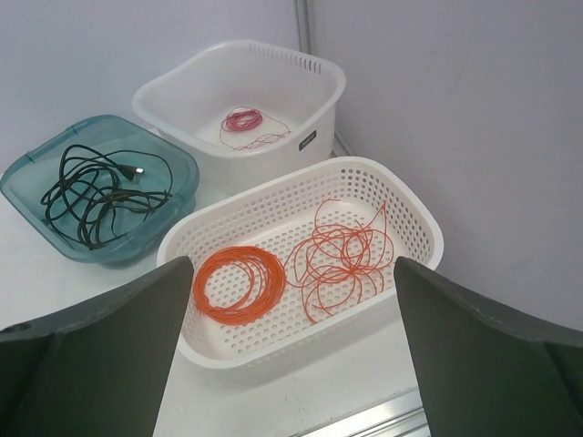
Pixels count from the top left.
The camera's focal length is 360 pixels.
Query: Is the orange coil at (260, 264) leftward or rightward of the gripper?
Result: Left for the orange coil at (260, 264).
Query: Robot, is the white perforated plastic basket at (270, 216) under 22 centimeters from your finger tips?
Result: no
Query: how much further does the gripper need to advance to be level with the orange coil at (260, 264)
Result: About 22 centimeters along the axis.
